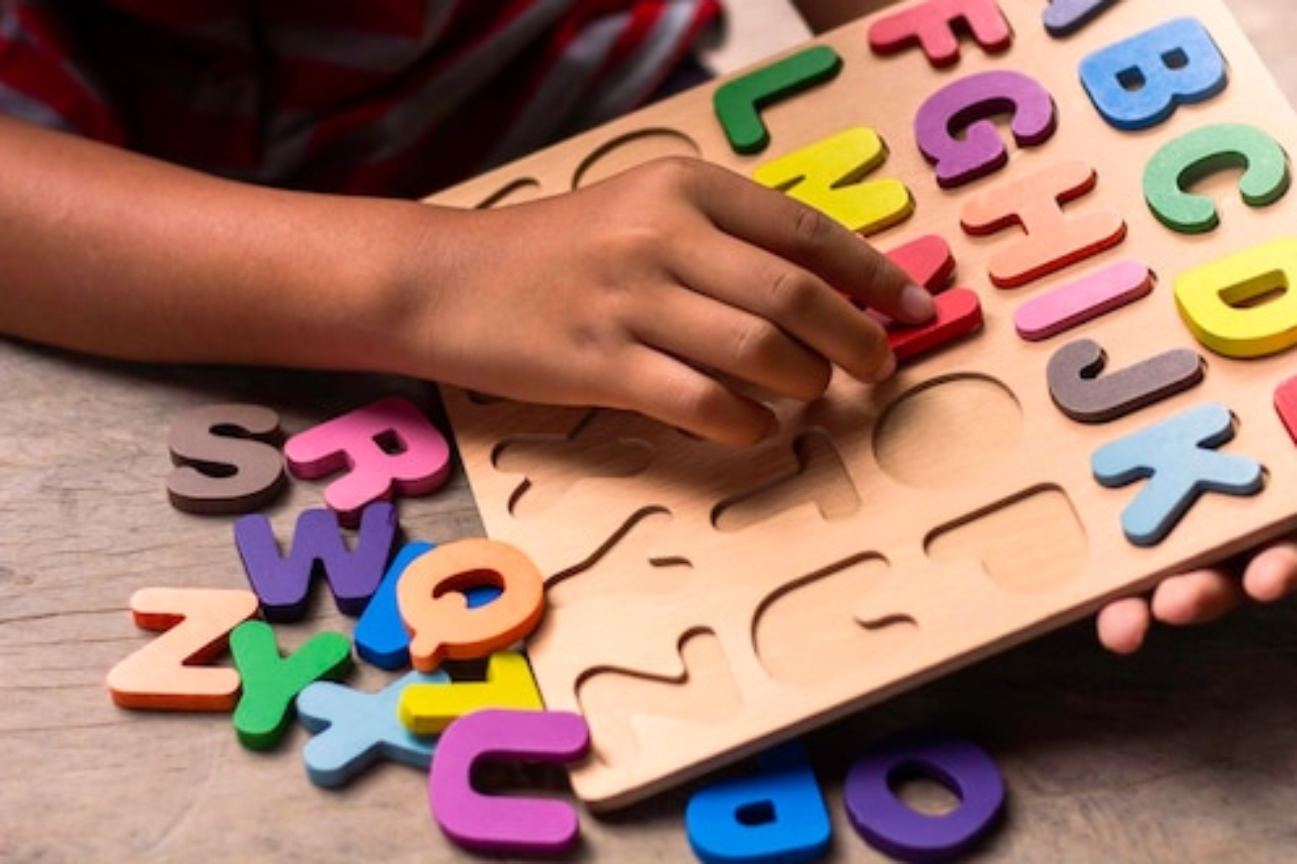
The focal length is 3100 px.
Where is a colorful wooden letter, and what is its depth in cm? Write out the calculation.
Location: (1175, 468)
Edges: (1102, 484), (1235, 432)
Size in pixels = sqrt((1235 - 1102)**2 + (484 - 432)**2) = 143 px
Physical size ~ 3.7 cm
Distance from the camera = focal length * physical size / size in pixels = 3100 * 3.7 / 143 = 80.2 cm
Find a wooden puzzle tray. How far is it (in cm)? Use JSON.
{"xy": [1029, 379], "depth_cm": 84.4}
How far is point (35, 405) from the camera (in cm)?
93.2
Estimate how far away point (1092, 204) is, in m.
0.878
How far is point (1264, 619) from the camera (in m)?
0.850
